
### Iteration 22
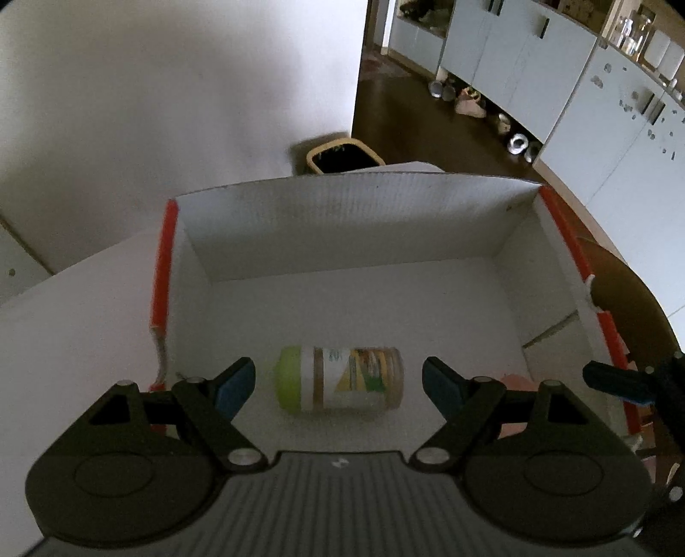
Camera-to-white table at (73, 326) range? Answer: Around 9.2 in.
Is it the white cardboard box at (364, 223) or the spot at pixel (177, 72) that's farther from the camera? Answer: The spot at pixel (177, 72).

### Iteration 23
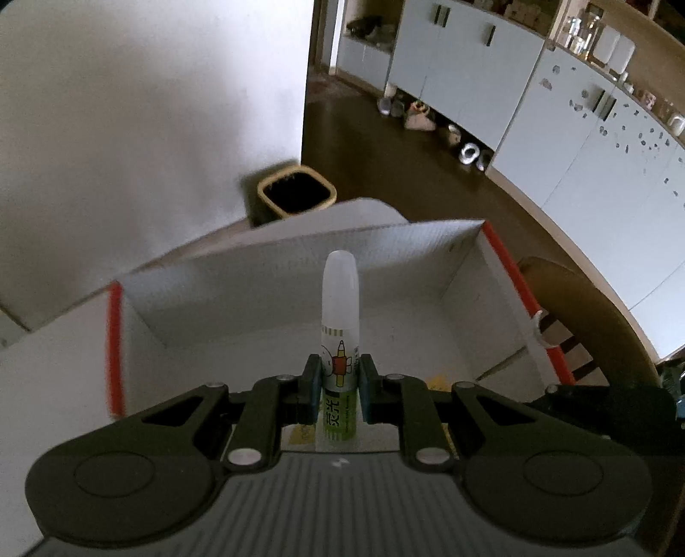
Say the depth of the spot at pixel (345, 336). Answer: Around 4.7 in.
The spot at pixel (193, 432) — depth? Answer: Around 2.4 in.

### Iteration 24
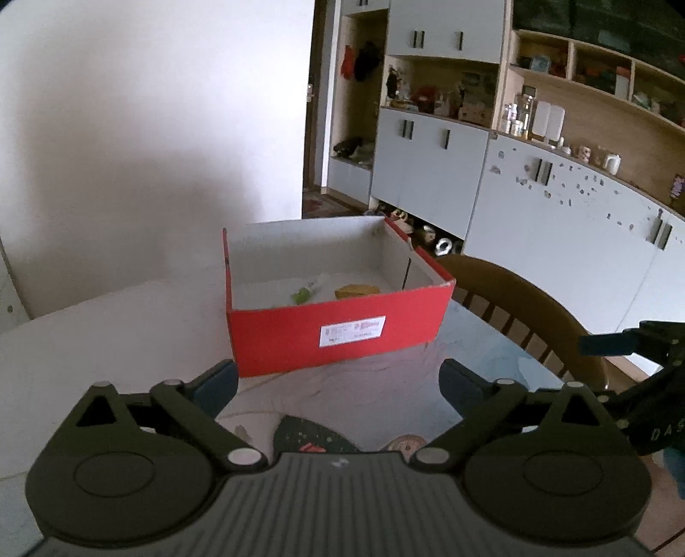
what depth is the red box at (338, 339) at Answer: Around 14.4 in.

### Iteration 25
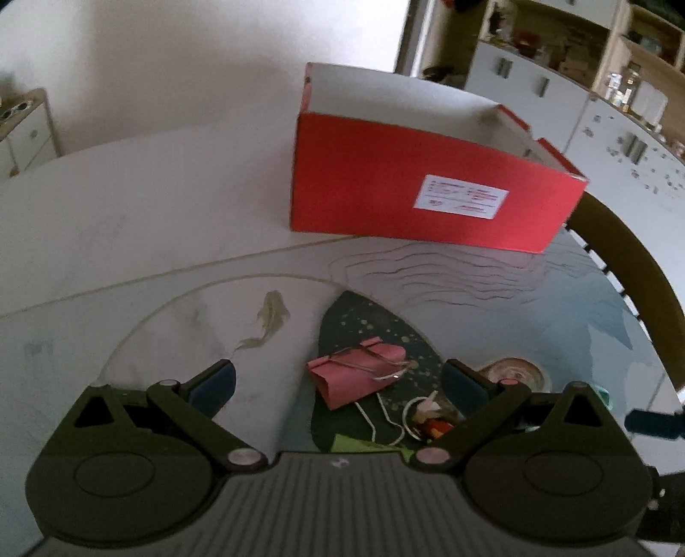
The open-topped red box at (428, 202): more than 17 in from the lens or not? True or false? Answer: False.

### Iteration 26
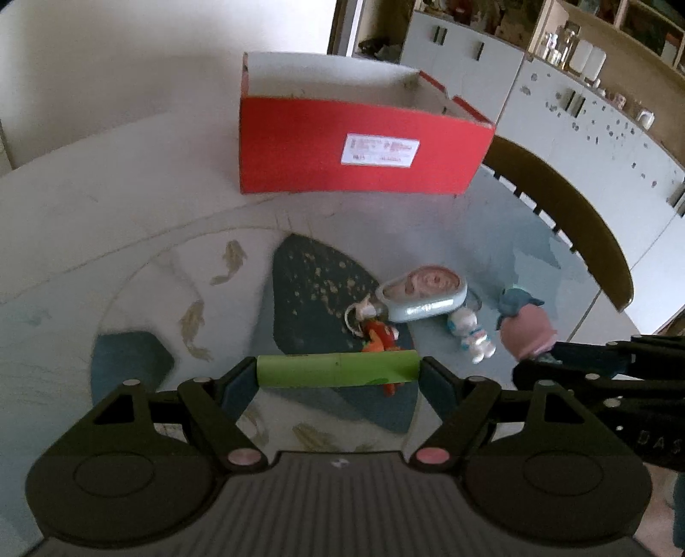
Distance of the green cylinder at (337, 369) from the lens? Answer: Around 5.2 in.
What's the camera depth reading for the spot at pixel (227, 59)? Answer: Around 34.0 in.
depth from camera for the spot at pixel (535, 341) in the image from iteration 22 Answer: Around 8.9 in.
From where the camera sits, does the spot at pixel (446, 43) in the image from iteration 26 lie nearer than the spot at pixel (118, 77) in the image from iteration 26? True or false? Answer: False.
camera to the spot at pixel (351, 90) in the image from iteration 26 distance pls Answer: Around 16.5 in.
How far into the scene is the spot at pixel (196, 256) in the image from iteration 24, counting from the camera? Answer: Around 46.2 in.
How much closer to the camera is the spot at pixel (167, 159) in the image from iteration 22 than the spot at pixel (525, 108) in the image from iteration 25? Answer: 29.5 in.
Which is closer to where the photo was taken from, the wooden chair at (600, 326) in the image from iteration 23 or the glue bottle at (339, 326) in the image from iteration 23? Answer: The glue bottle.
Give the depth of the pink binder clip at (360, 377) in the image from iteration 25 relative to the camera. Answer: Around 6.3 in.
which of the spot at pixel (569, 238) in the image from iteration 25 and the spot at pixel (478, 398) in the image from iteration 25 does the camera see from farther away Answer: The spot at pixel (569, 238) in the image from iteration 25.
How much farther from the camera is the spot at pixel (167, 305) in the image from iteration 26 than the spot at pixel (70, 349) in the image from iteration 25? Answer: 2.2 in.
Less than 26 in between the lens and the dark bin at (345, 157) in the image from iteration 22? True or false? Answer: False.
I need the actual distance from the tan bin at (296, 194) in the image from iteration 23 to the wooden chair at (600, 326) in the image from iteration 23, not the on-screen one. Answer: Around 39.9 in.
